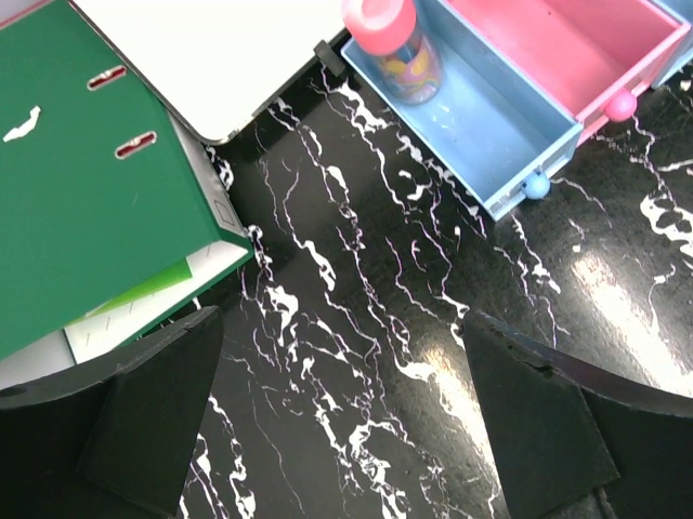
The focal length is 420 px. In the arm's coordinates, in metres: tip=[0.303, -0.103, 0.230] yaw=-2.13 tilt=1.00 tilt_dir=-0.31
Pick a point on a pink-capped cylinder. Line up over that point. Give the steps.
Pink-capped cylinder: at (383, 26)
Going straight down, the gripper lands at: (438, 308)
Gap right in the image ≈ -0.010 m
Gap up in the image ≈ 0.169 m
Image right, in the arm's axes = (cos(yaw), sin(yaw)) = (cos(-2.13), sin(-2.13)) = (-0.531, -0.848)
Image up, in the arm's axes = (-sin(yaw), cos(yaw)) = (0.848, -0.531)
Move = gap right × image right + gap up × image up = -0.010 × (-0.531, -0.848) + 0.169 × (0.848, -0.531) = (0.149, -0.081) m
New position = tip + move = (0.303, -0.103) + (0.149, -0.081) = (0.452, -0.184) m
Length of the move = √(0.149² + (-0.081)²) = 0.170 m
Lined up already (within 0.02 m)? 0.170 ≥ 0.02, so no
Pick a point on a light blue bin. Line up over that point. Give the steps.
Light blue bin: at (499, 134)
Going straight down, the gripper lands at: (438, 308)
Gap right in the image ≈ 0.052 m
Gap up in the image ≈ 0.141 m
Image right, in the arm's axes = (cos(yaw), sin(yaw)) = (cos(-2.13), sin(-2.13)) = (-0.531, -0.848)
Image up, in the arm's axes = (-sin(yaw), cos(yaw)) = (0.848, -0.531)
Move = gap right × image right + gap up × image up = 0.052 × (-0.531, -0.848) + 0.141 × (0.848, -0.531) = (0.092, -0.119) m
New position = tip + move = (0.303, -0.103) + (0.092, -0.119) = (0.395, -0.222) m
Length of the move = √(0.092² + (-0.119)²) = 0.150 m
Lined up already (within 0.02 m)? 0.150 ≥ 0.02, so no
